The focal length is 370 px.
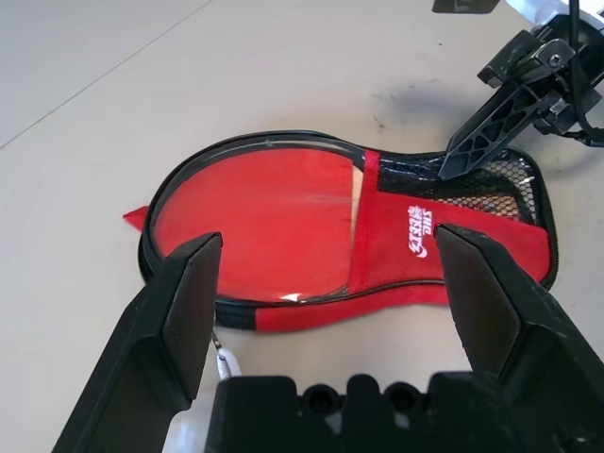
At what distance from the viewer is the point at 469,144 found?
285 millimetres

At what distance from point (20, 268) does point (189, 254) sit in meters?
0.291

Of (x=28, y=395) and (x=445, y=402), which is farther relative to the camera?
(x=28, y=395)

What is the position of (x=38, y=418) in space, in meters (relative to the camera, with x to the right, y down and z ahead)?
(-0.165, 0.118, 0.230)

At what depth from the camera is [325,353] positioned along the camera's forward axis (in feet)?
0.789

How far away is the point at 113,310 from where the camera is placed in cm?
27.5

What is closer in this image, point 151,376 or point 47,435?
point 151,376

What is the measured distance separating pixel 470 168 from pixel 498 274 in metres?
0.233

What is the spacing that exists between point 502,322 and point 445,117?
36.2cm

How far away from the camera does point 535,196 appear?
11.32 inches

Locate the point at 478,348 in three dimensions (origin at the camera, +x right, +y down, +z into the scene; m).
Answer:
(0.043, 0.029, 0.091)

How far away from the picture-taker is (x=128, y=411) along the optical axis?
0.228ft

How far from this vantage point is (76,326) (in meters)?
0.270

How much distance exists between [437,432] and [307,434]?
20 millimetres

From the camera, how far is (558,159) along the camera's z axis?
0.346 meters

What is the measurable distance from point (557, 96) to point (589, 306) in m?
0.145

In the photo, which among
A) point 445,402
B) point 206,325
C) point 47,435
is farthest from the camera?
point 47,435

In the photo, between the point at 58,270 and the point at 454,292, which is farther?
the point at 58,270

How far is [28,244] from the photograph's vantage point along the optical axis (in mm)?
324

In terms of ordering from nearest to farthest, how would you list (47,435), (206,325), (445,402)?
1. (445,402)
2. (206,325)
3. (47,435)

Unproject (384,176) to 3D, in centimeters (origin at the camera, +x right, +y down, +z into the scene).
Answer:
(6.7, -4.3, 30.7)

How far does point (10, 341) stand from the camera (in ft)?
0.872
